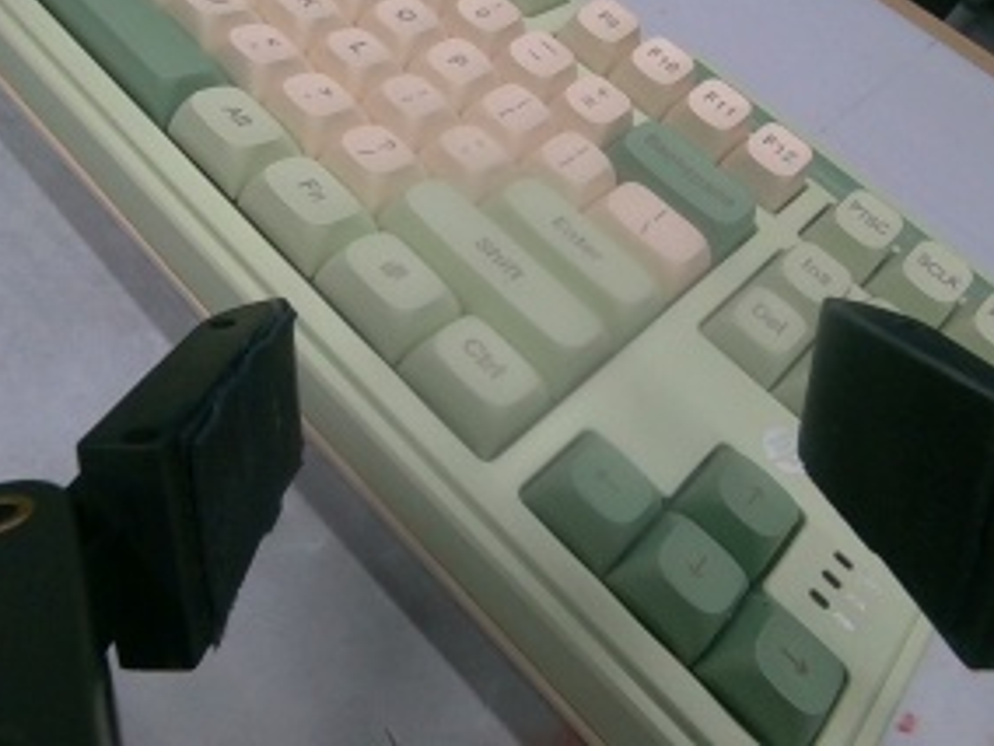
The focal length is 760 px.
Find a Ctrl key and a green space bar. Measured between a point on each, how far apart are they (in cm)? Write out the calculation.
Ctrl key: pixel (463, 369), depth ≈ 13.0 cm
Green space bar: pixel (162, 68), depth ≈ 15.2 cm
Gap in the image plane ≈ 8.5 cm
Depth gap = 15.2 - 13.0 = 2.2 cm
Distance = sqrt(gap in the image plane^2 + depth gap^2) = sqrt(8.5^2 + 2.2^2) = 8.8 cm
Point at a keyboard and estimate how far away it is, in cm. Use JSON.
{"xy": [397, 138], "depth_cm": 16.5}
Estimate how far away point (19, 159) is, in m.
0.163
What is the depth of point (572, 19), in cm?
20.1
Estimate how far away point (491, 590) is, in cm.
12.2
